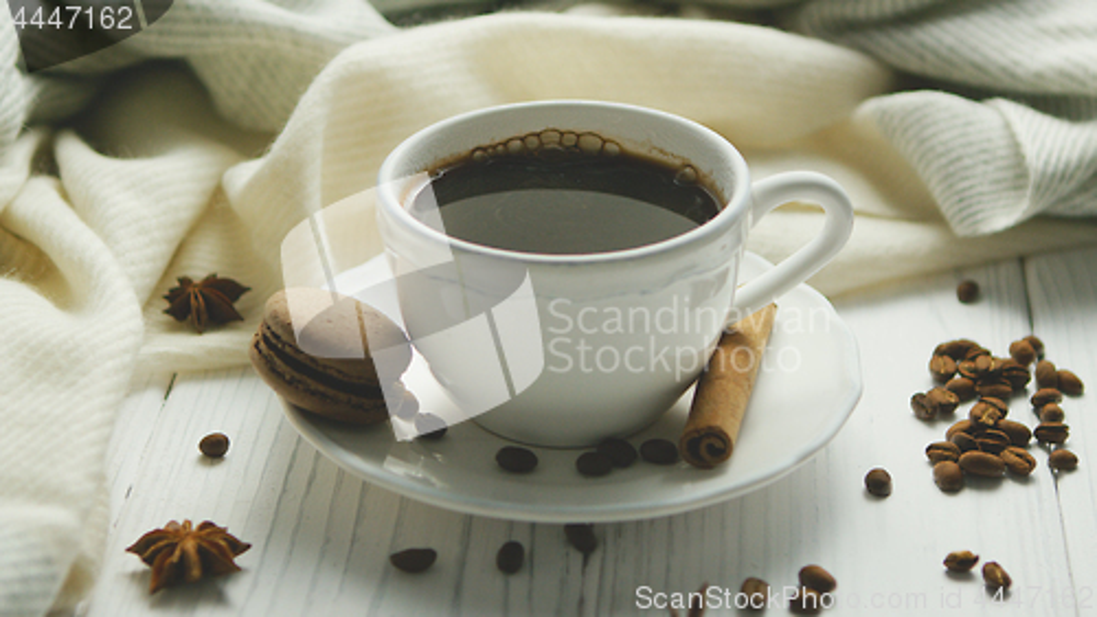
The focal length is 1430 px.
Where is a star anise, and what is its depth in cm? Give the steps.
Location: (187, 552)
Edge pixels: (126, 550), (251, 545)
Span in pixels = √((251 - 126)² + (550 - 545)²) = 125 px
True span ≈ 3.1 cm
Distance from the camera = focal length · true span / span in pixels = 1430 · 3.1 / 125 = 35.5 cm
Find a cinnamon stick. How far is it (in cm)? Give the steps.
Location: (725, 391)
Edge pixels: (696, 466), (771, 304)
Span in pixels = √((771 - 696)² + (466 - 304)²) = 179 px
True span ≈ 4.7 cm
Distance from the camera = focal length · true span / span in pixels = 1430 · 4.7 / 179 = 37.5 cm
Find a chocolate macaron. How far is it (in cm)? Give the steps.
Location: (332, 356)
Edge pixels: (264, 321), (413, 398)
Span in pixels = √((413 - 264)² + (398 - 321)²) = 168 px
True span ≈ 4.3 cm
Distance from the camera = focal length · true span / span in pixels = 1430 · 4.3 / 168 = 36.6 cm
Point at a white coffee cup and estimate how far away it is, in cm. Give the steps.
Location: (584, 304)
Edge pixels: (404, 317), (852, 225)
Span in pixels = √((852 - 404)² + (317 - 225)²) = 457 px
True span ≈ 11.4 cm
Distance from the camera = focal length · true span / span in pixels = 1430 · 11.4 / 457 = 35.7 cm
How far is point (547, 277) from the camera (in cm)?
33.4
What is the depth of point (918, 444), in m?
0.403
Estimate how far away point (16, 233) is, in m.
0.475
